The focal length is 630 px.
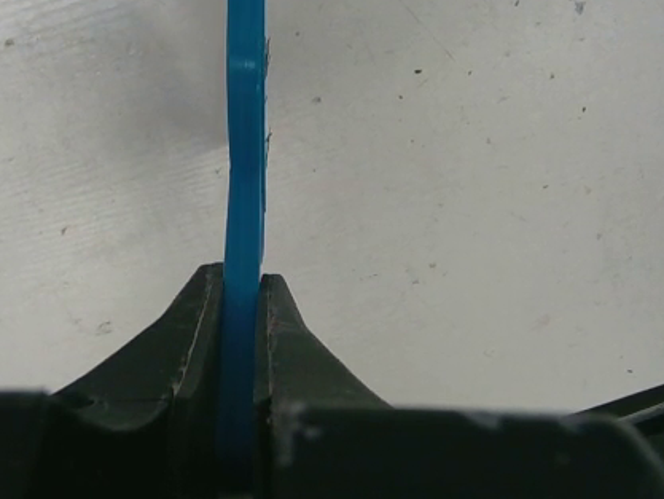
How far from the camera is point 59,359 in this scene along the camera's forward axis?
0.282m

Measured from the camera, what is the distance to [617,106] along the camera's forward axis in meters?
0.304

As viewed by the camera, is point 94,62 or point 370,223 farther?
point 370,223

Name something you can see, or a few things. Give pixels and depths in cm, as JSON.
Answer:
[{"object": "brush", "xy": [246, 94], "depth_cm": 13.4}]

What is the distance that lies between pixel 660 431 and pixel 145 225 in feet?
1.070

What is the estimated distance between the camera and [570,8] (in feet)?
0.917

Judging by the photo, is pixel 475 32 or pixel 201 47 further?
pixel 475 32

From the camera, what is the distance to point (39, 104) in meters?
0.237

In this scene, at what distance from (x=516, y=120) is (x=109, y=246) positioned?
0.633 ft

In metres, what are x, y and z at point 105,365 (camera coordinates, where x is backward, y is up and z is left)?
(-0.088, -0.017, 0.033)

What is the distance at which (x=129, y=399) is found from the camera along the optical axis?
77 mm

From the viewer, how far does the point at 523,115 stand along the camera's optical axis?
0.964 ft

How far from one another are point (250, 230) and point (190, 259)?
0.152m

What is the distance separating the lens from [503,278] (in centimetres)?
32.6

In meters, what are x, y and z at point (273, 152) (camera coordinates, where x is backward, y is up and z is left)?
(-0.270, 0.042, 0.026)

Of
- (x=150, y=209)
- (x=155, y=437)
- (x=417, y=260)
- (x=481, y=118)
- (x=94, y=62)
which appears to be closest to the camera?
(x=155, y=437)

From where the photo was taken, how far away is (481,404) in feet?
1.164

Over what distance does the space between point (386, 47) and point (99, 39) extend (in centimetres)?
11.8
